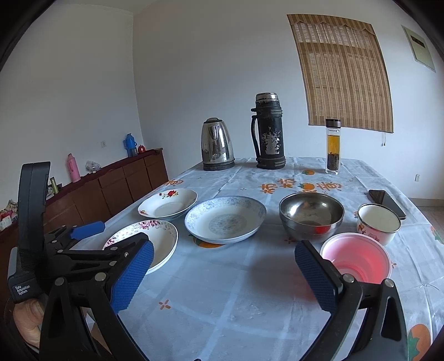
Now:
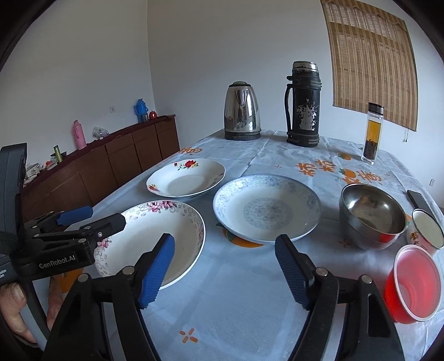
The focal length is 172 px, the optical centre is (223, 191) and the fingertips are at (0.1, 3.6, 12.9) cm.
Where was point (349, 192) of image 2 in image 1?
[289, 201]
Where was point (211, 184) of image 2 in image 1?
[186, 207]
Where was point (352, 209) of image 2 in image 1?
[294, 214]
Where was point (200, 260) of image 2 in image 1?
[174, 258]
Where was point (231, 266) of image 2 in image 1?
[197, 260]
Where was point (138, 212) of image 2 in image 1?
[132, 229]
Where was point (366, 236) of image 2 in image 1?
[304, 232]
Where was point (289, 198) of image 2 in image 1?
[245, 212]
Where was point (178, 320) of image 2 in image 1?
[158, 296]
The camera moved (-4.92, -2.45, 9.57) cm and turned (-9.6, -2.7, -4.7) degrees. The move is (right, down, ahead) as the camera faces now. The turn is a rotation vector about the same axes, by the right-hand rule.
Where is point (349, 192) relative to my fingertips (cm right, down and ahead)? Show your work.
Match in image 1: (289, 201)
Lens distortion: too large to triangulate
Depth by eye ≈ 21.7 cm
Right of the camera ≈ 19.9 cm
Down from the camera ≈ 0.1 cm
Offset = (right, down, depth) - fingertips = (19.9, 0.1, 21.7) - (0.1, 3.6, 12.9) = (19.8, -3.5, 8.8) cm
Would closing now pinch that exact spot? no
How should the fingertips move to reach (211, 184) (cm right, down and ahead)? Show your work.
Match in image 1: (186, 207)
Lens distortion: small
With the camera's turn undone = (186, 207) rotated by (9.6, 2.7, 4.7) degrees = (194, 175)
Shift in x = 194 - 211 = -17 px
Pixels from centre = 194 - 223 = -29 px
Depth = (focal length · move right - pixels from centre · move ahead) / shift = (172 · (-4.92) - (-29) · 9.57) / (-17) = (-846.24 - (-277.53)) / (-17) = -568.71 / (-17) = 33.5 cm
Right of the camera ≈ -2.4 cm
Down from the camera ≈ -1.5 cm
Offset = (right, down, depth) - fingertips = (-2.4, -1.5, 33.5) - (0.1, 3.6, 12.9) = (-2.5, -5.1, 20.6) cm
Would closing now pinch that exact spot? no
